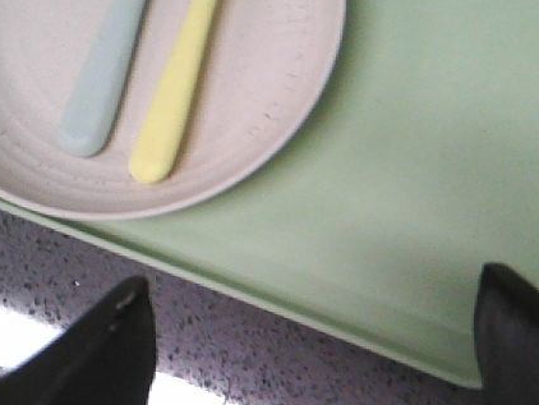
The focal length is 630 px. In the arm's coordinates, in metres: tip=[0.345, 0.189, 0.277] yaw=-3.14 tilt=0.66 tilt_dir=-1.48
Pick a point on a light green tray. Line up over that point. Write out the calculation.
Light green tray: at (445, 157)
Where the gripper would land: (353, 329)
Error right in the image ≈ 0.044 m
Error up in the image ≈ 0.073 m
Image right, in the arm's axes = (cos(yaw), sin(yaw)) = (cos(-3.14), sin(-3.14)) = (-1.000, -0.002)
Image up, in the arm's axes = (-sin(yaw), cos(yaw)) = (0.002, -1.000)
Move = error right * image right + error up * image up = 0.044 * (-1.000, -0.002) + 0.073 * (0.002, -1.000) = (-0.044, -0.073) m
Target = tip + move = (0.345, 0.189) + (-0.044, -0.073) = (0.301, 0.116) m
Distance to move = sqrt((-0.044)^2 + (-0.073)^2) = 0.085 m
Already lined up (within 0.02 m)? 0.085 >= 0.02, so no
